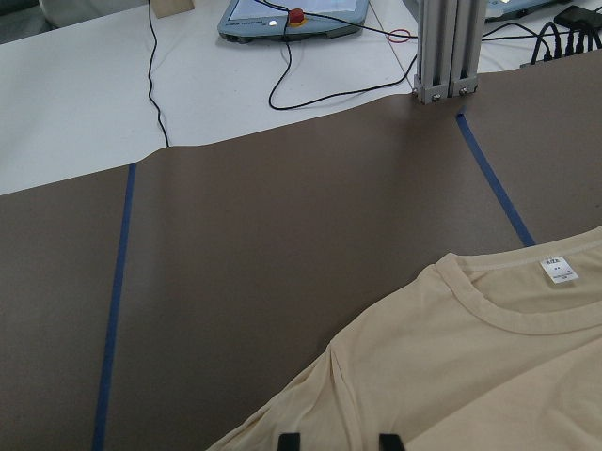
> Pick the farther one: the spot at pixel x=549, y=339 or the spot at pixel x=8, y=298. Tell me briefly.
the spot at pixel x=8, y=298
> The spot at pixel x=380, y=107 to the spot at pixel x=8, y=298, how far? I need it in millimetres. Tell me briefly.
Looks like 471 millimetres.
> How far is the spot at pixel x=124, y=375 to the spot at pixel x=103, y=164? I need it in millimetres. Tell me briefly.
They're about 451 millimetres apart.
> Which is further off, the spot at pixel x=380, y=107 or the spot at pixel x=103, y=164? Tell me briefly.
The spot at pixel x=103, y=164 is further.
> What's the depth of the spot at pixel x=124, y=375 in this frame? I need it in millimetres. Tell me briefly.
Maybe 388 millimetres.
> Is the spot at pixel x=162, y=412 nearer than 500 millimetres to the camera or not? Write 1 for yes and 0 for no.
1
